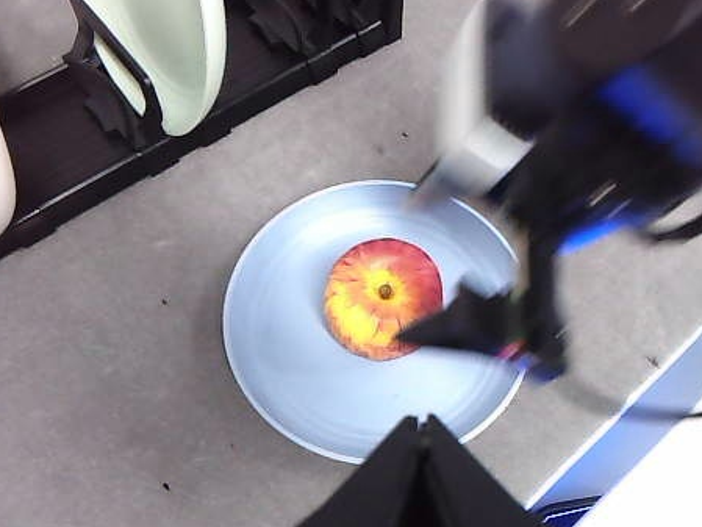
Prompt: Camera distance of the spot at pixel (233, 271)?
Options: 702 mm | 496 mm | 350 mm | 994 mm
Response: 496 mm

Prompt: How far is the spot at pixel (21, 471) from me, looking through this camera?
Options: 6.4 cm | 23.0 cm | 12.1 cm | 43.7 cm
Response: 43.7 cm

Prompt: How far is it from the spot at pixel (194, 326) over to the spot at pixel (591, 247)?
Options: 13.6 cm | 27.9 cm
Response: 27.9 cm

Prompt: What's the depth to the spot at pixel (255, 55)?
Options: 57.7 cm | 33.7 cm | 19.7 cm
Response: 57.7 cm

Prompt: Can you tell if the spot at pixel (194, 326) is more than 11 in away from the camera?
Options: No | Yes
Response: Yes

